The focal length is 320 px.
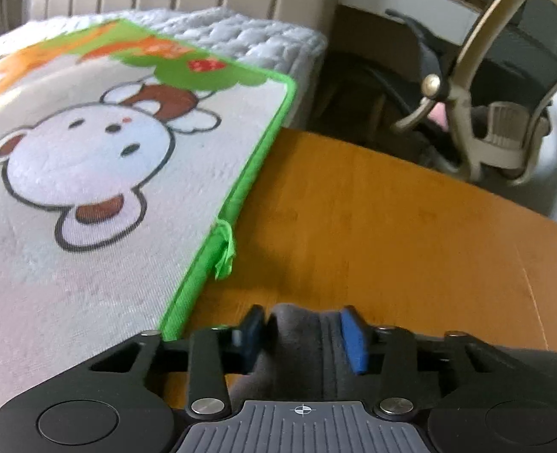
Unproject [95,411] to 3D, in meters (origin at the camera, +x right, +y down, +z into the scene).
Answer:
(-0.040, 0.039, 0.052)

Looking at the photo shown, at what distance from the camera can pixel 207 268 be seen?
0.601 feet

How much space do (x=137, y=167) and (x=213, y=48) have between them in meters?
0.412

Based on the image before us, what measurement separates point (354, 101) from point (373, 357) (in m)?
1.552

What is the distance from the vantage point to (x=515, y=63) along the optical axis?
560 millimetres

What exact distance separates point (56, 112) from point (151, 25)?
0.610m

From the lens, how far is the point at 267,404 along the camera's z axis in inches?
2.36

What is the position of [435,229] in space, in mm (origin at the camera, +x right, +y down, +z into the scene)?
(135, 2, 254)

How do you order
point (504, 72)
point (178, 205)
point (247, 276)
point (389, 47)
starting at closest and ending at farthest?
1. point (247, 276)
2. point (178, 205)
3. point (504, 72)
4. point (389, 47)

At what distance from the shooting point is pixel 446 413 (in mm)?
51

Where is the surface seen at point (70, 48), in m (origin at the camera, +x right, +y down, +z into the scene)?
(-0.449, -0.377, 0.494)

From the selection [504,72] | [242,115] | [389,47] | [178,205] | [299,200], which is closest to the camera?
[178,205]

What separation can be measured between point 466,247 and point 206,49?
0.502 meters

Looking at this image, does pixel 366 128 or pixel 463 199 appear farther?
pixel 366 128

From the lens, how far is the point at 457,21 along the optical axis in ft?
2.713

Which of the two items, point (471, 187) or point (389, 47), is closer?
point (471, 187)

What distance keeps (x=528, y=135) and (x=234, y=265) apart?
0.964 m

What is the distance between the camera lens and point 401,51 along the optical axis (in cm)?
122.3

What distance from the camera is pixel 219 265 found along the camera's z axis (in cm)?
18.4

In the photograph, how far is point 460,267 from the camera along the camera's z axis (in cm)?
22.7

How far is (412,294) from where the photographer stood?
0.201 meters

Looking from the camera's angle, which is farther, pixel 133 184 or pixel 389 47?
pixel 389 47

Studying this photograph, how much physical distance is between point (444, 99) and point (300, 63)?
0.312 meters
